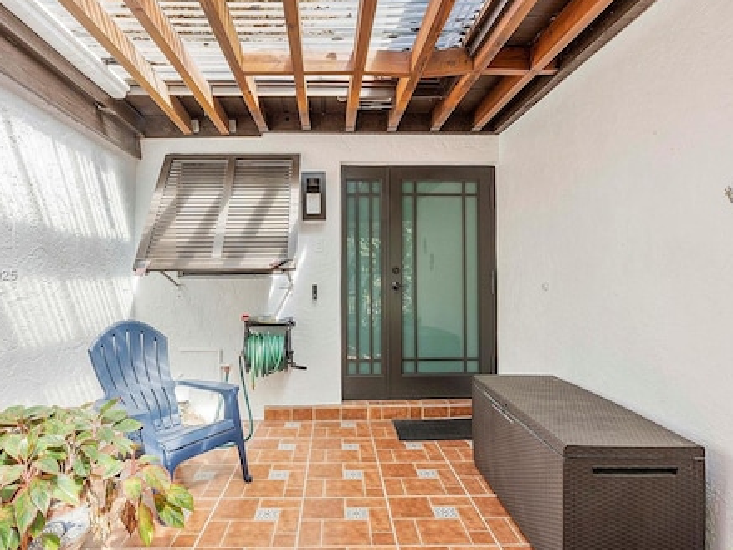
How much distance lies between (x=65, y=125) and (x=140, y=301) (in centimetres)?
166

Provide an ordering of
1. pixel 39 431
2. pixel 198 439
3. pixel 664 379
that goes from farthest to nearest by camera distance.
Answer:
1. pixel 198 439
2. pixel 664 379
3. pixel 39 431

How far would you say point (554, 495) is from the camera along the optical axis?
195 centimetres

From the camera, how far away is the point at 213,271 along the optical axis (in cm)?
333

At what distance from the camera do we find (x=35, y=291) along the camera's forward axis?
247 cm

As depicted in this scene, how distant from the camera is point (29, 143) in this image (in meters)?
2.44

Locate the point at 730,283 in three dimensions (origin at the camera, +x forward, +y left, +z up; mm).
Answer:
(1848, -1449, -34)

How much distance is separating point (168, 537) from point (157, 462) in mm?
387

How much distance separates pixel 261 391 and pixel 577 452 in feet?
9.26

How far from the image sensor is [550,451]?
1983mm

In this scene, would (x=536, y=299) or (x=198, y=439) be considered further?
(x=536, y=299)

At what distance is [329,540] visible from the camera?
7.22 ft

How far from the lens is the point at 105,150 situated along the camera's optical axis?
337 centimetres

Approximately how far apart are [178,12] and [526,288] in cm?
313

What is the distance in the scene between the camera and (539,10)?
2.36 m

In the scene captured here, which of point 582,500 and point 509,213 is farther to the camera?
point 509,213

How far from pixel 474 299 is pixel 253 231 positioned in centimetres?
221

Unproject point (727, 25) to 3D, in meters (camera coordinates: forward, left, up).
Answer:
(1.85, -1.43, 1.00)

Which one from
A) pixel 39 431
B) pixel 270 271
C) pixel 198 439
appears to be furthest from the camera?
pixel 270 271

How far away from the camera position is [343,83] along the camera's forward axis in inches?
124

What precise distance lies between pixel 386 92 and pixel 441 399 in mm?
2794

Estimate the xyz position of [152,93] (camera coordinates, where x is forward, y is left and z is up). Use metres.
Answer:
(2.79, 1.44, 1.21)
